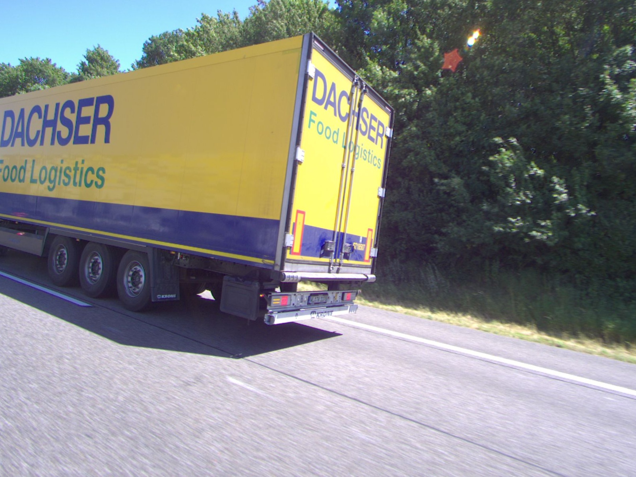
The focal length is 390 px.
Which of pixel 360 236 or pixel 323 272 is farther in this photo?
pixel 360 236

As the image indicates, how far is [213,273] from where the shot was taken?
5962 millimetres

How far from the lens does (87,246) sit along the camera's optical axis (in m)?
7.61

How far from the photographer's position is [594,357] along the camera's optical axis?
7.81 metres

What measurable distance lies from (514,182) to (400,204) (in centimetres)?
933

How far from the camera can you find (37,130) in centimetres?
903

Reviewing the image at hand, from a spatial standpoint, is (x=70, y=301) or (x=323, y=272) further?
(x=70, y=301)

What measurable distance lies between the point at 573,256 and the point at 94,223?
43.9 ft

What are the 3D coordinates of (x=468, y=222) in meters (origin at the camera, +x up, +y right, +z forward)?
(0.54, 5.14, 13.13)

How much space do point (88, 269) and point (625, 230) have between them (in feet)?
46.1

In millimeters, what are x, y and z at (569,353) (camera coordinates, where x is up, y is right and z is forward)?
(-2295, 5181, 7792)

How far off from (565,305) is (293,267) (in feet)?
34.5

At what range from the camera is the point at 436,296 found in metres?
12.9

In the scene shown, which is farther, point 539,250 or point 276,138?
point 539,250

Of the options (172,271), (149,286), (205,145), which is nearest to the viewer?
(205,145)

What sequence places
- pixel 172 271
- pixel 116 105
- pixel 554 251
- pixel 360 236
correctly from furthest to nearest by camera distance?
pixel 554 251
pixel 116 105
pixel 172 271
pixel 360 236

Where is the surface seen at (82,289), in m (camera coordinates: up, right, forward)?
(-0.92, -4.40, 7.55)

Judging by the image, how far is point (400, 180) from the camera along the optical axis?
5.57 metres

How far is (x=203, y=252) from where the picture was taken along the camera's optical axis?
5645mm

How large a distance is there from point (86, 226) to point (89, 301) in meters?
1.40

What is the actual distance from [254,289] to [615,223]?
11.1 m

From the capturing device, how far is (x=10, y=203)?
374 inches

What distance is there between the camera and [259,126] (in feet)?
17.3
